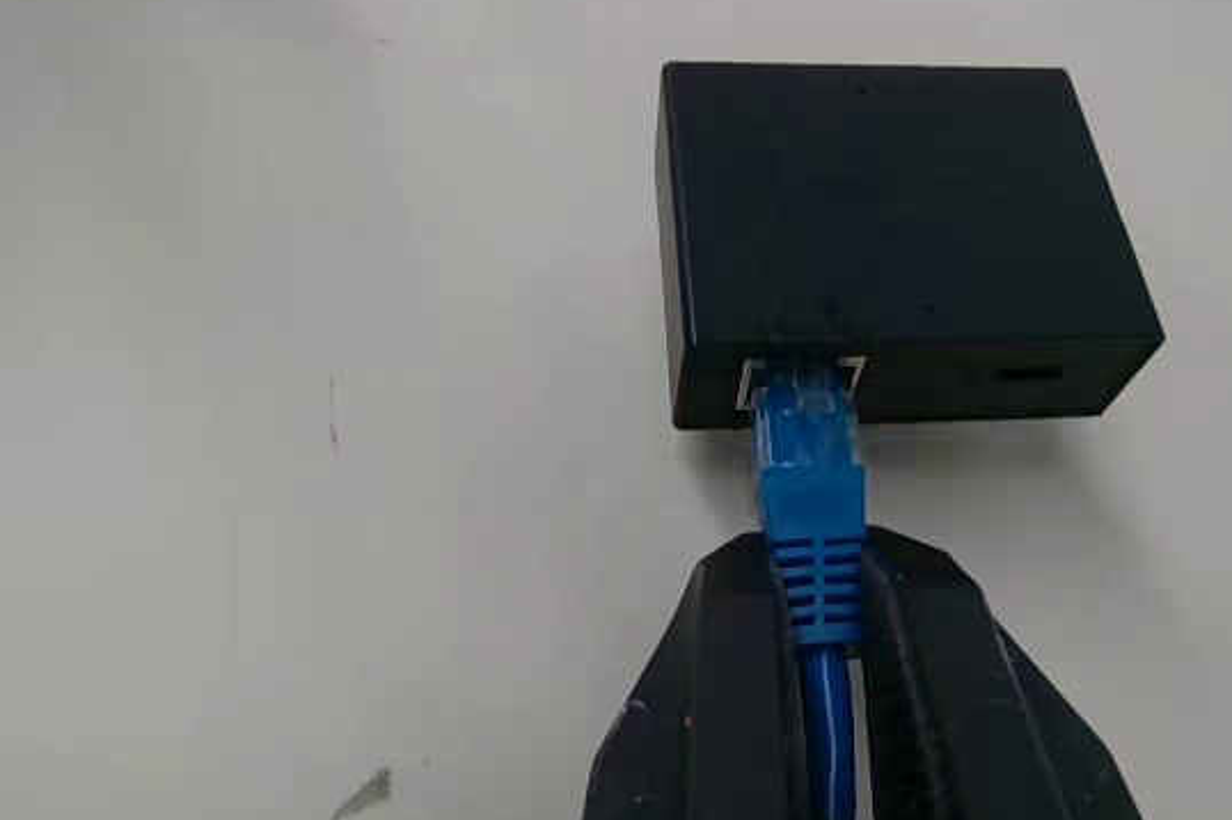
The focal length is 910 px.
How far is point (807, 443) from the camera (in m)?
0.096
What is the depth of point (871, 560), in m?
0.085
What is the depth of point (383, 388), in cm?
12.6
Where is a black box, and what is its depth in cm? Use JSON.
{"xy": [894, 227], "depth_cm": 10.0}
